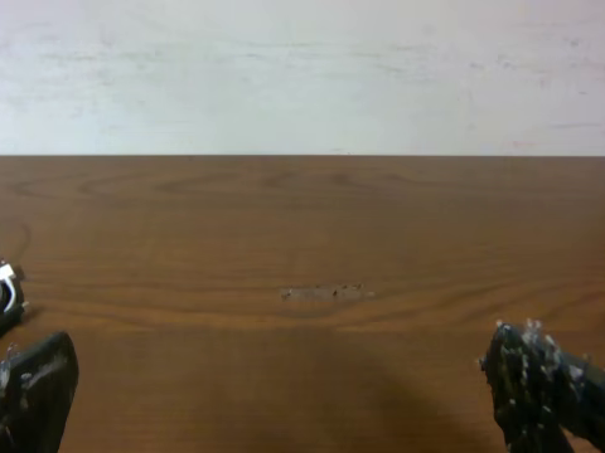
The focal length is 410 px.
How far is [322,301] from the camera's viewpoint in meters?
0.35

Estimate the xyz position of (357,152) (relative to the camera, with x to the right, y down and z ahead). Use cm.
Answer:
(8.2, -11.1, 62.4)

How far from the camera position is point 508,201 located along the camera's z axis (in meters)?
0.52

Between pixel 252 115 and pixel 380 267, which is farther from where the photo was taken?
pixel 252 115

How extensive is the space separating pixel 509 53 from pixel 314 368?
511 mm

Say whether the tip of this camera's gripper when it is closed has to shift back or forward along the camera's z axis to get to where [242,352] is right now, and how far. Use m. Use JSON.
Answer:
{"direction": "forward", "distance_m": 0.208}

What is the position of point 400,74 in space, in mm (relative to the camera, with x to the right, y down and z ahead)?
(133, -209, 571)

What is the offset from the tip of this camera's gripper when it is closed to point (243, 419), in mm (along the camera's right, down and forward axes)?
(-30, 89, 163)

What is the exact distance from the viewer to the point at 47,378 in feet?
0.26

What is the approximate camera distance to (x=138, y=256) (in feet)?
1.29

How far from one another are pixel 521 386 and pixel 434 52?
559mm

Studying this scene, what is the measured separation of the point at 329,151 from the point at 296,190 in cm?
12.6

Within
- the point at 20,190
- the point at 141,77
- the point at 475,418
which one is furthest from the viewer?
the point at 141,77

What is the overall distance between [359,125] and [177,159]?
0.893ft

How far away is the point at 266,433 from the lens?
0.25 metres

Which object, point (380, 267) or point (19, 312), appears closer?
point (19, 312)

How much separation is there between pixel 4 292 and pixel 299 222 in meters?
0.29

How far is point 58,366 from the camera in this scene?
0.269 feet

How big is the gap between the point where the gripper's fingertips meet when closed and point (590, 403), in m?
0.06

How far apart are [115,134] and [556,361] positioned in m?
0.61

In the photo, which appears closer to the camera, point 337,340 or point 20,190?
point 337,340

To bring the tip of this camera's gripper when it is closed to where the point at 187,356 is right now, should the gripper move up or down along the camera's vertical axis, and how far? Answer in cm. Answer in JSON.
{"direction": "down", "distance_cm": 6.2}

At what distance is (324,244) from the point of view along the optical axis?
42.7 cm

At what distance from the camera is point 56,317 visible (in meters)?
0.32

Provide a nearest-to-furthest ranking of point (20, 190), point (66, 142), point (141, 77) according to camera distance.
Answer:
1. point (20, 190)
2. point (141, 77)
3. point (66, 142)

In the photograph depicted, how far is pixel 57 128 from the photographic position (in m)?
0.57

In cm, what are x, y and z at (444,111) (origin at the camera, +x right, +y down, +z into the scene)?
(20.3, -16.6, 60.3)
